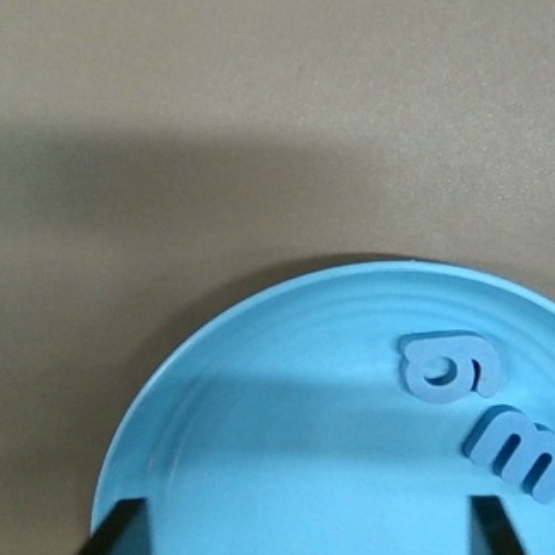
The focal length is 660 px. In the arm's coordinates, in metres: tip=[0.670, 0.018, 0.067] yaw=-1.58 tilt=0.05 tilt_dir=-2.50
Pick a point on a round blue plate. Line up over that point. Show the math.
Round blue plate: pixel (250, 547)
Going straight down, the gripper lands at: (314, 417)
Offset right in the image ≈ -0.024 m
Offset up in the image ≈ -0.048 m
Image right, in the arm's axes = (cos(yaw), sin(yaw)) = (cos(-1.58), sin(-1.58)) = (-0.009, -1.000)
Image up, in the arm's axes = (-sin(yaw), cos(yaw)) = (1.000, -0.009)
Move = offset right × image right + offset up × image up = -0.024 × (-0.009, -1.000) + (-0.048) × (1.000, -0.009) = (-0.048, 0.024) m
Target = tip + move = (0.670, 0.018) + (-0.048, 0.024) = (0.622, 0.042) m
Length of the move = √((-0.048)² + 0.024²) = 0.054 m
Lined up before moving (within 0.02 m)? 0.054 ≥ 0.02, so no
